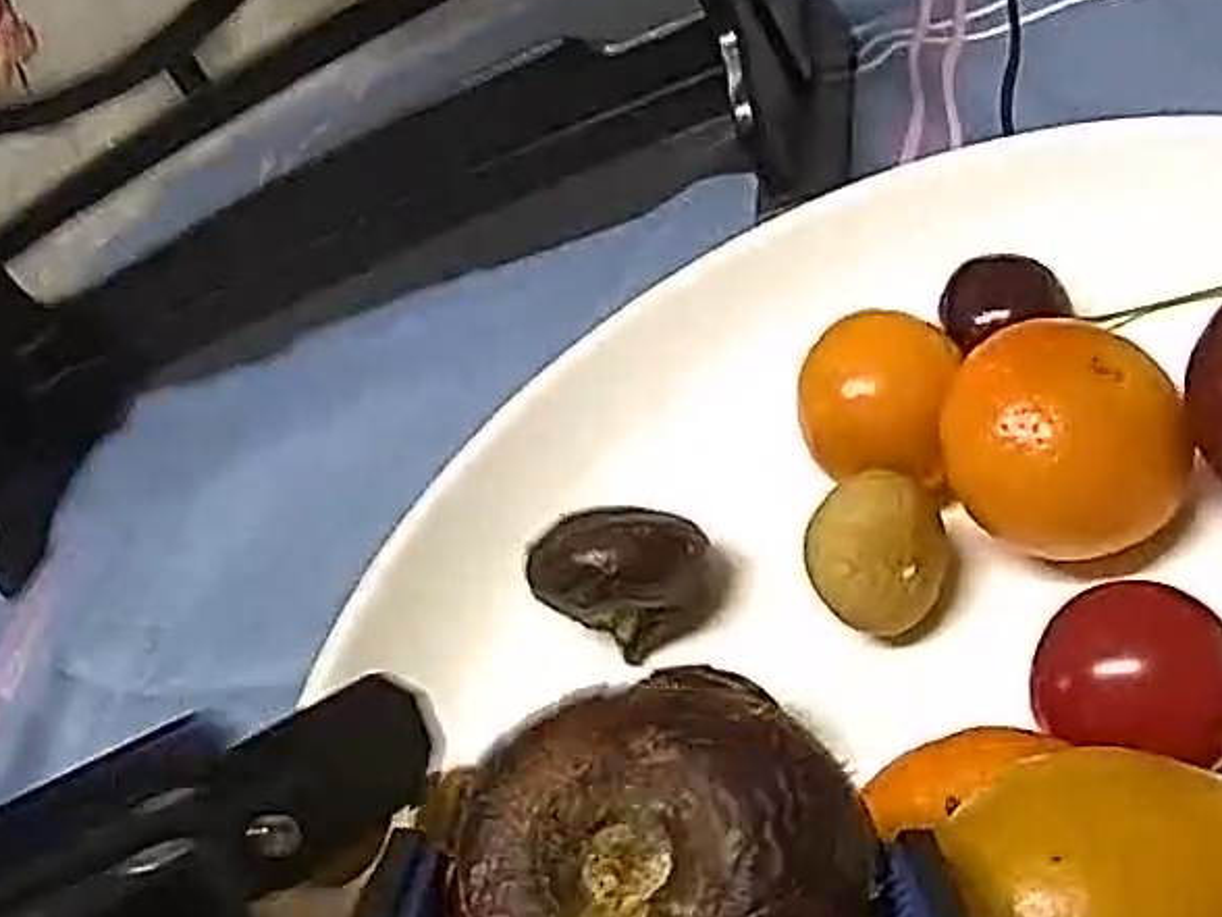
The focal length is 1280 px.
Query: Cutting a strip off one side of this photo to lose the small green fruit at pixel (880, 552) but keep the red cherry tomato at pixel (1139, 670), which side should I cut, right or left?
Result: Left.
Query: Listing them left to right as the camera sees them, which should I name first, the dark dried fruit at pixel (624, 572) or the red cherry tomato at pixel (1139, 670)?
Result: The dark dried fruit.
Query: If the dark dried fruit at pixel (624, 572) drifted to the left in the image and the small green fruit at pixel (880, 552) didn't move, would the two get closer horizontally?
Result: No.
